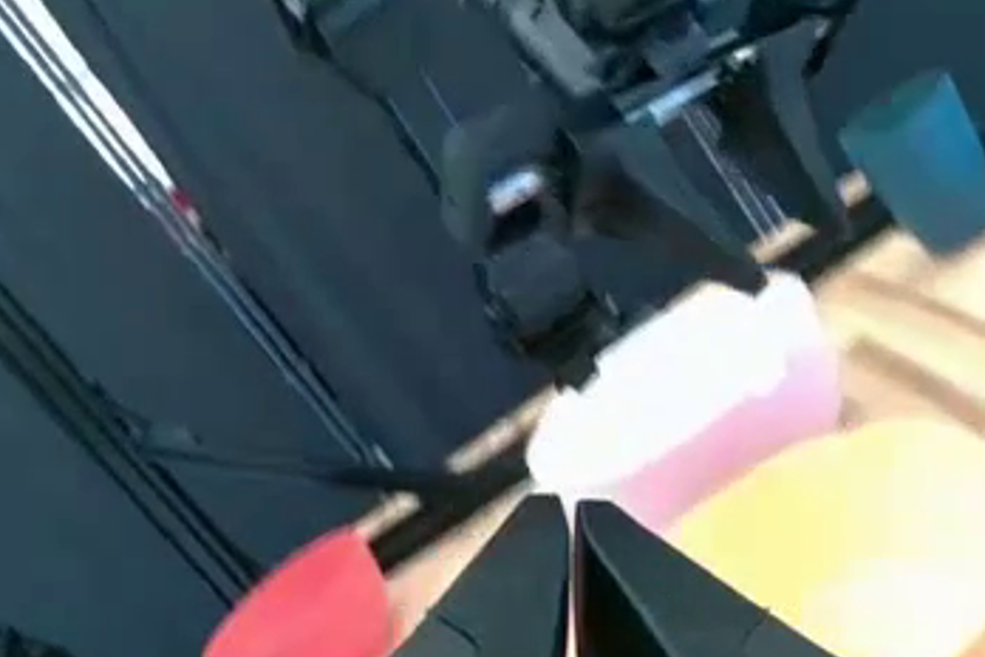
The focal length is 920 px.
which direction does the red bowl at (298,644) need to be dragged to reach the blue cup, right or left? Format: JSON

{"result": "right"}

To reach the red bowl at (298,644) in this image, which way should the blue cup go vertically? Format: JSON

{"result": "down"}

